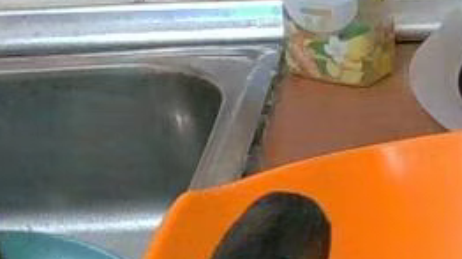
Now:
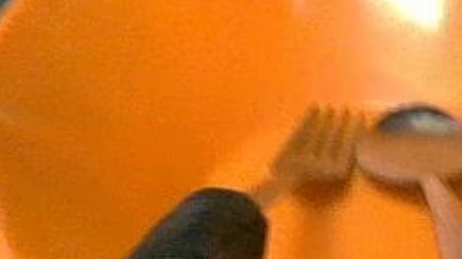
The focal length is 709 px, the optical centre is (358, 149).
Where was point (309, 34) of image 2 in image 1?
[393, 251]
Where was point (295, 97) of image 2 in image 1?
out of view
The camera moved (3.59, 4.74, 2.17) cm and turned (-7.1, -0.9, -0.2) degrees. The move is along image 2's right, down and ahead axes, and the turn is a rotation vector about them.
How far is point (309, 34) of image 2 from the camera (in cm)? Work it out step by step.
Match in image 1: (393, 251)
Lens distortion: small
Corrected for the turn = (393, 251) rotated by (7.1, 0.9, 0.2) degrees = (404, 163)
Disparity in y = 163 - 34 = 129 px
Pixels from centre = 163 - 149 = 14 px
Depth = (focal length · move down - pixels from centre · move ahead) / disparity = (709 · 4.74 - 14 · 2.17) / 129 = (3360.66 - 30.38) / 129 = 3330.28 / 129 = 25.8 cm
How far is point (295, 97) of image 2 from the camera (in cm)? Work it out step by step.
Match in image 1: out of view, so can't triangulate
Estimated depth ≈ 25.5 cm
